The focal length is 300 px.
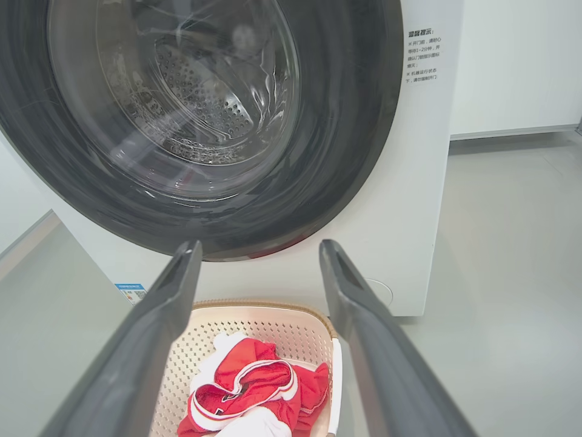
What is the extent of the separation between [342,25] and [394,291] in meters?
0.393

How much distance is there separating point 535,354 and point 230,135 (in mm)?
592

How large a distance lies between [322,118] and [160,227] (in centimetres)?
28.1

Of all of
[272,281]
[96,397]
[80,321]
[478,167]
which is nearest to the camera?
[96,397]

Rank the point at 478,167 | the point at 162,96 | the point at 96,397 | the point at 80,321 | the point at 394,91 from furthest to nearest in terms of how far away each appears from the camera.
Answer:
1. the point at 478,167
2. the point at 80,321
3. the point at 162,96
4. the point at 394,91
5. the point at 96,397

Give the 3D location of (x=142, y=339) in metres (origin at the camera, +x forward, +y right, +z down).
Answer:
(0.066, -0.035, 0.028)

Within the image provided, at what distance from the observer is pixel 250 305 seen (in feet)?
1.561

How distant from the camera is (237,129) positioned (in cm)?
41.9

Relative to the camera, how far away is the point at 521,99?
883mm

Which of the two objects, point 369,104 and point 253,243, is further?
point 253,243

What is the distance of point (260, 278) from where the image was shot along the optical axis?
1.689 feet

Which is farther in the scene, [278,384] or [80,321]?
[80,321]

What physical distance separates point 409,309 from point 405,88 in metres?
0.372

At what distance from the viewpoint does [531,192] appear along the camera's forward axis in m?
0.828

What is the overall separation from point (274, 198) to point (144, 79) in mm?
233

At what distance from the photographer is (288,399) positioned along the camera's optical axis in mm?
388

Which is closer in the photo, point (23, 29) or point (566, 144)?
point (23, 29)

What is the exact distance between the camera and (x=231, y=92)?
1.310 feet

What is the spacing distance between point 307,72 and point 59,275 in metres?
1.033

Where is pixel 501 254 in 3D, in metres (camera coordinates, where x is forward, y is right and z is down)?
(0.671, 0.459, 0.078)

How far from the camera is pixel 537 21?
772mm

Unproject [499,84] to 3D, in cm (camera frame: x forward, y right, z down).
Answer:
(86.3, 56.7, -36.5)

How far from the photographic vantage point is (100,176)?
0.426 m
